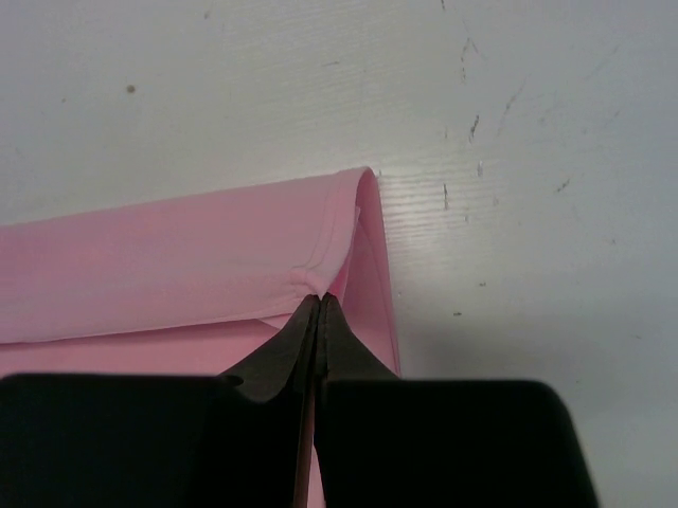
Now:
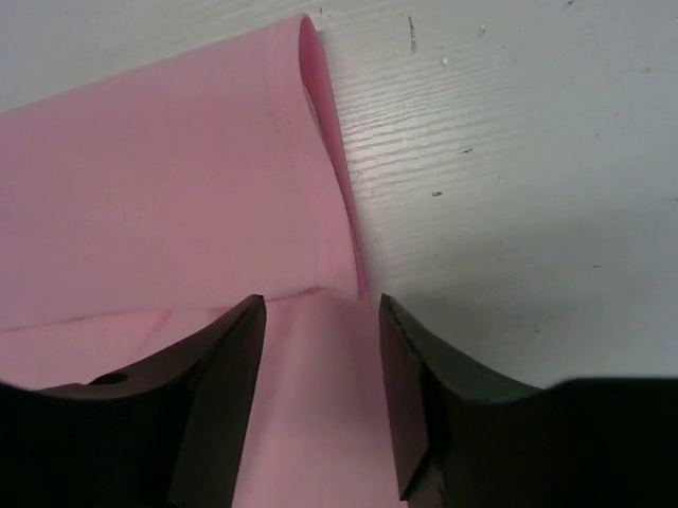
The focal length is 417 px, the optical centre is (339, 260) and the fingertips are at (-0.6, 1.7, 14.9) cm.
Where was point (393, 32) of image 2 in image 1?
[432, 193]
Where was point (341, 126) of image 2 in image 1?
[388, 255]
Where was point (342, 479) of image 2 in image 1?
out of view
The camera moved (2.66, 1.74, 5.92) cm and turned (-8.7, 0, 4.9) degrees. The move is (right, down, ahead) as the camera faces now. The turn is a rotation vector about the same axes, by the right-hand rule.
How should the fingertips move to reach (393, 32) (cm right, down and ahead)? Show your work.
Match in image 1: (432, 193)
Lens distortion: small
With the camera's turn undone = (432, 193) rotated by (8.7, 0, -4.9) degrees = (427, 118)
Parallax in y = 118 - 32 = 86 px
Pixels from centre = 118 - 260 = -142 px
Depth = (focal length × move down - pixels from centre × move ahead) / parallax = (417 × 1.74 - (-142) × 5.92) / 86 = (725.58 - (-840.64)) / 86 = 1566.22 / 86 = 18.2 cm
Right of the camera = (x - centre x) × depth / focal length = (393 - 339) × 18.2 / 417 = 2.4 cm
Down from the camera = (y - centre y) × depth / focal length = (32 - 260) × 18.2 / 417 = -10.0 cm
From the fingertips = (right, down, depth) - fingertips = (2.4, -10.0, 18.2) - (-0.6, 1.7, 14.9) = (3.0, -11.7, 3.3) cm
If I closed now, would that point be between the fingertips? no
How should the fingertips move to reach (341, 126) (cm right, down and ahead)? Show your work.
Match in image 1: (388, 255)
Lens distortion: small
With the camera's turn undone = (388, 255) rotated by (8.7, 0, -4.9) degrees = (385, 187)
Parallax in y = 187 - 126 = 61 px
Pixels from centre = 187 - 260 = -73 px
Depth = (focal length × move down - pixels from centre × move ahead) / parallax = (417 × 1.74 - (-73) × 5.92) / 61 = (725.58 - (-432.16)) / 61 = 1157.74 / 61 = 19.0 cm
Right of the camera = (x - centre x) × depth / focal length = (341 - 339) × 19.0 / 417 = 0.1 cm
Down from the camera = (y - centre y) × depth / focal length = (126 - 260) × 19.0 / 417 = -6.1 cm
From the fingertips = (right, down, depth) - fingertips = (0.1, -6.1, 19.0) - (-0.6, 1.7, 14.9) = (0.7, -7.8, 4.1) cm
If I closed now, would that point be between the fingertips? no
